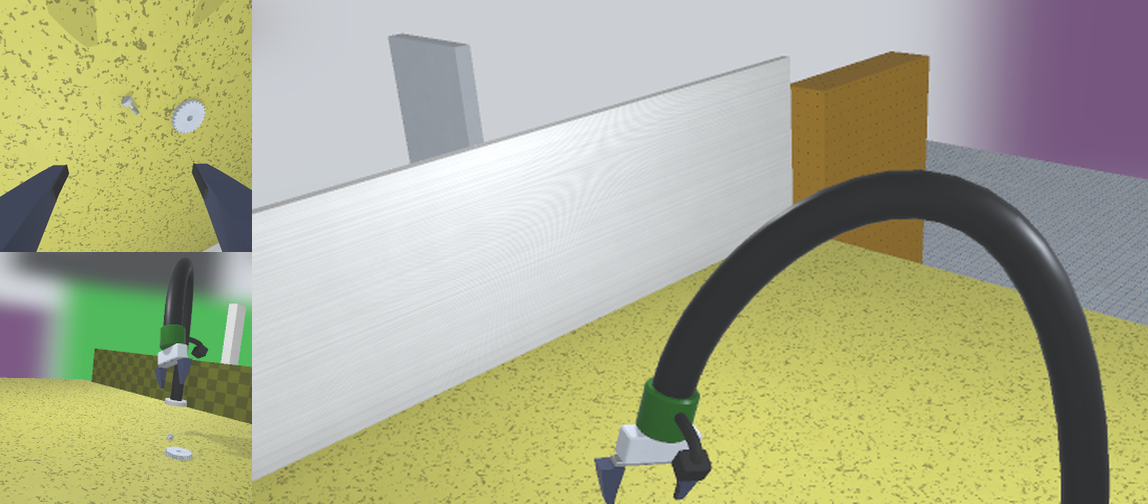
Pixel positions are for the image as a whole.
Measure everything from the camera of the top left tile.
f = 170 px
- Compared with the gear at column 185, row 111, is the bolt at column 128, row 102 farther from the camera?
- no
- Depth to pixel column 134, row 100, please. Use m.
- Its depth is about 0.23 m.
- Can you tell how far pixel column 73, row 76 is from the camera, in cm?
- I'd say 19 cm.
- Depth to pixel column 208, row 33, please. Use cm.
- I'd say 21 cm.
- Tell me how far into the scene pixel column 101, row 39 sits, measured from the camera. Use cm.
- Close to 18 cm.
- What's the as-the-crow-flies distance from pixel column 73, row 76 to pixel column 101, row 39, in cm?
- approx 5 cm
